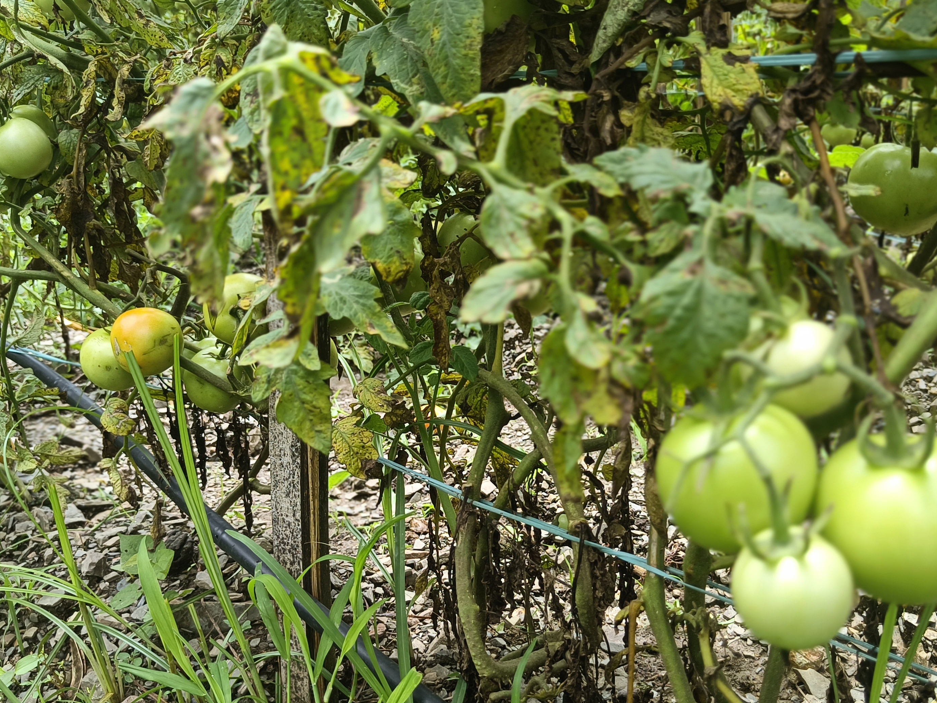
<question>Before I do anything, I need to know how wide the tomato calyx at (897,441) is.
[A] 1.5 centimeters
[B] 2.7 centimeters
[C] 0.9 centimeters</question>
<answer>[B] 2.7 centimeters</answer>
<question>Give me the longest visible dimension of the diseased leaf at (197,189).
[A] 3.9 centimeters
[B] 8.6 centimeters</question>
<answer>[B] 8.6 centimeters</answer>
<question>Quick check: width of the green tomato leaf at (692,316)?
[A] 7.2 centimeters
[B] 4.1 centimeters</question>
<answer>[B] 4.1 centimeters</answer>
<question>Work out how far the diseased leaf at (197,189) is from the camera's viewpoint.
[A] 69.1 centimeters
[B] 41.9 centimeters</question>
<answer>[B] 41.9 centimeters</answer>
